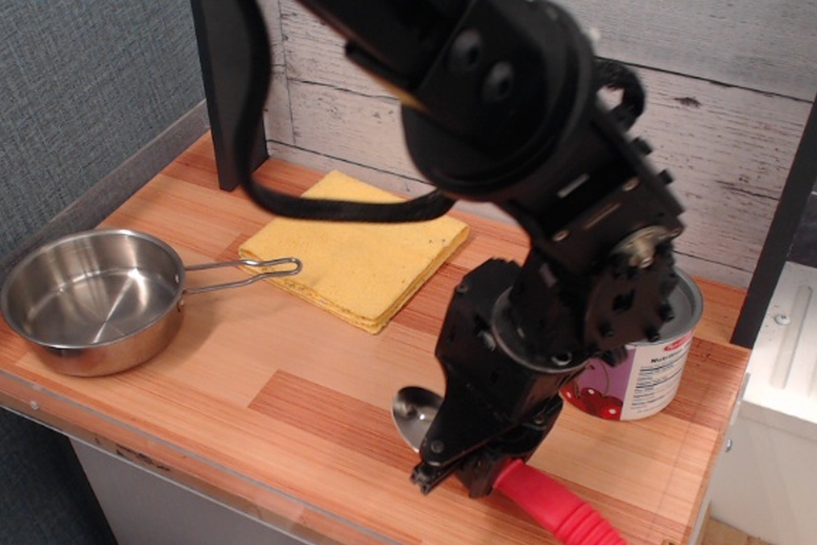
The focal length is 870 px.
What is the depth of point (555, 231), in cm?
23.7
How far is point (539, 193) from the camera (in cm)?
22.9
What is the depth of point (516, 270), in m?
0.333
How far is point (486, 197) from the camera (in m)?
0.205
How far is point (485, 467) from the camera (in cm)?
35.5
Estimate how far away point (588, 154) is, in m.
0.223
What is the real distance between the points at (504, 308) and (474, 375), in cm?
3.9
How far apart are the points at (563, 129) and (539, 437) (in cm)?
21.4
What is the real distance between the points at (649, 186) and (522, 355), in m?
0.089
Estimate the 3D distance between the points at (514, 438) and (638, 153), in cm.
19.8
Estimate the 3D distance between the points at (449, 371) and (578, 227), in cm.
12.7
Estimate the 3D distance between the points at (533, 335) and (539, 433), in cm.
8.4
